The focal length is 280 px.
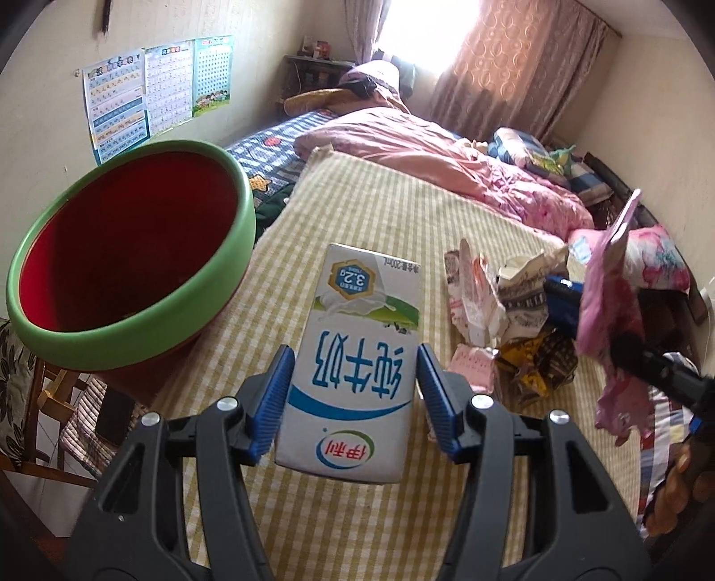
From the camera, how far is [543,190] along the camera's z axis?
3.349 feet

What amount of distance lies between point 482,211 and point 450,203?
0.061 metres

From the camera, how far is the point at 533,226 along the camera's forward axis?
1.008 meters

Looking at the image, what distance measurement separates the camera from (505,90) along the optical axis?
1.754 m

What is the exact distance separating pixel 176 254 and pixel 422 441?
1.017 ft

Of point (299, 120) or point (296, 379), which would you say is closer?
point (296, 379)

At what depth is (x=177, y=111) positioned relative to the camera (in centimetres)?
117.5

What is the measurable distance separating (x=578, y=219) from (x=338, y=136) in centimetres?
117.0

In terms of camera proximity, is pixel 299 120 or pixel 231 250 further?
pixel 299 120

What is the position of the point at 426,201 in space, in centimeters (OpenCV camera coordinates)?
(9.2, -10.3, 33.7)

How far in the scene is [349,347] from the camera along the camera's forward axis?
0.110 metres

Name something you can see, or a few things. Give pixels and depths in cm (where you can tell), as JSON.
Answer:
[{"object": "chair", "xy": [54, 402]}, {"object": "pink quilt", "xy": [447, 157]}, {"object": "striped mat", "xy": [358, 201], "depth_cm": 29.7}]

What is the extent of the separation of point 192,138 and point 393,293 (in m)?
1.973

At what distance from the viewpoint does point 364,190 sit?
315mm

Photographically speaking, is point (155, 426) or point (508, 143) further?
point (508, 143)

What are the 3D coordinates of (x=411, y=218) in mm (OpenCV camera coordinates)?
(63, -71, 302)

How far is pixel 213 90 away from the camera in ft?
4.449

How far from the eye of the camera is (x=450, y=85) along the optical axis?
75.91 inches
